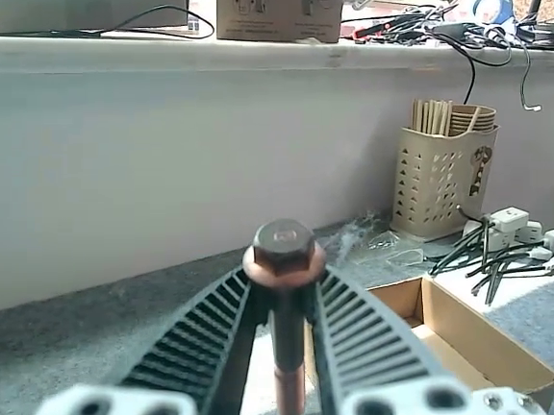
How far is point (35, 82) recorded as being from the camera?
0.41m

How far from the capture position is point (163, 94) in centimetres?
47.4

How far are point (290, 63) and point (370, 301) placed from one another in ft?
1.54

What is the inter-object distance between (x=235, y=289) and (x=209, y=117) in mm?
417

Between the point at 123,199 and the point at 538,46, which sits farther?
the point at 538,46

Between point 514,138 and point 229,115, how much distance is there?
1.979ft

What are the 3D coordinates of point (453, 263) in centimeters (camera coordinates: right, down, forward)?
(23.4, 7.5, 57.2)

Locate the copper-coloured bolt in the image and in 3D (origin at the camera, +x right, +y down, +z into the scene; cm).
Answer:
(289, 356), at (0.3, 4.2, 12.2)

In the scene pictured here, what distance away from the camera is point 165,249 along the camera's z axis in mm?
540

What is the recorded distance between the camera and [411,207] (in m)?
0.63

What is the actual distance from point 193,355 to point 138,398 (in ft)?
0.06

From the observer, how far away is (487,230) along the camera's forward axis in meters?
0.59

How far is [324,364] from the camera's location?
9.1 centimetres

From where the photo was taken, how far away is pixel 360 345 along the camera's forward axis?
0.09 metres

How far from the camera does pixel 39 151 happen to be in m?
0.43

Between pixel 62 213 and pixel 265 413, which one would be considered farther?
pixel 62 213

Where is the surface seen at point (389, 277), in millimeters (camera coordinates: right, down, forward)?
(139, 86, 534)

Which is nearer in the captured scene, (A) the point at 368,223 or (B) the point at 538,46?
(A) the point at 368,223
